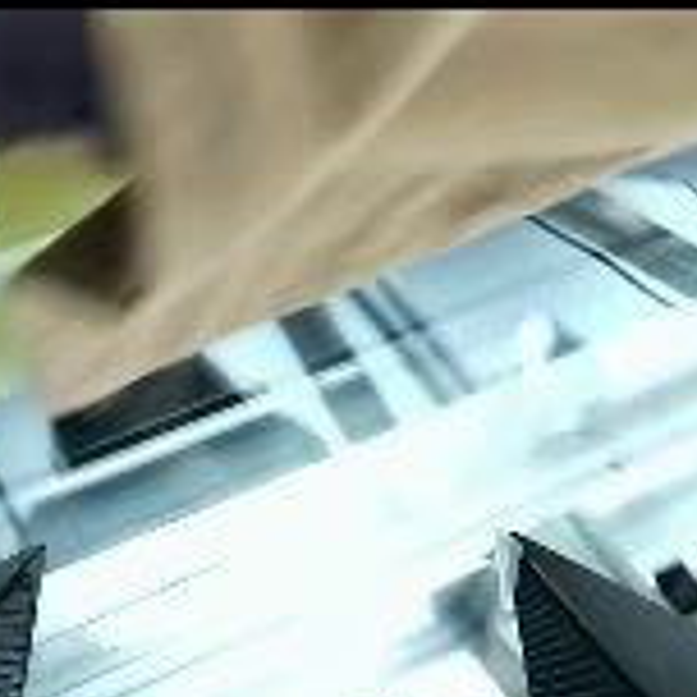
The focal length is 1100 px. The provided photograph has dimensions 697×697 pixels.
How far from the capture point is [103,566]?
374 mm

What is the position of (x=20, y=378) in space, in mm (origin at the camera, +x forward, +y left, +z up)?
(295, 89, -8)

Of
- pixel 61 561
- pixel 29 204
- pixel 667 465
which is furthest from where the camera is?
pixel 667 465

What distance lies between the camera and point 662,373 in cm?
49.7

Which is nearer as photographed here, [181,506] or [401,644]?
[181,506]

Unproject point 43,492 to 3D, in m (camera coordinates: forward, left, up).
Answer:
(0.332, 0.094, -0.044)

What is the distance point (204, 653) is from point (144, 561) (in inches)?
3.68

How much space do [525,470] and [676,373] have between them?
0.265 feet

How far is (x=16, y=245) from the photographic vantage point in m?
0.26

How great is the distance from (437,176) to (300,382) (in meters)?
0.09

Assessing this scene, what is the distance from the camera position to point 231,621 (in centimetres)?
45.6

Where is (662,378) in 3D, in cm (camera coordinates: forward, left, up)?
(50.0, -13.9, -1.4)

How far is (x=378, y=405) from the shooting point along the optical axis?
1.292 ft

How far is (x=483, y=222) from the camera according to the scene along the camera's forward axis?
0.35 metres

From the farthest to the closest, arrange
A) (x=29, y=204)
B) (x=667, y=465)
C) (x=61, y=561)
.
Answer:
1. (x=667, y=465)
2. (x=61, y=561)
3. (x=29, y=204)

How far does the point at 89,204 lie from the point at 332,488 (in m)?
0.19

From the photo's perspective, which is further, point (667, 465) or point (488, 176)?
point (667, 465)

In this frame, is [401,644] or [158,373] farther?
[401,644]

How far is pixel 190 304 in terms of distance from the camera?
29.8 centimetres

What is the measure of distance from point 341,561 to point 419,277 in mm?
166

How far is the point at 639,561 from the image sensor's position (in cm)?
65.4

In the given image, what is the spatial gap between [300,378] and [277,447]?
1.29 inches

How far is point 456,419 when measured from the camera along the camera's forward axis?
1.406 ft
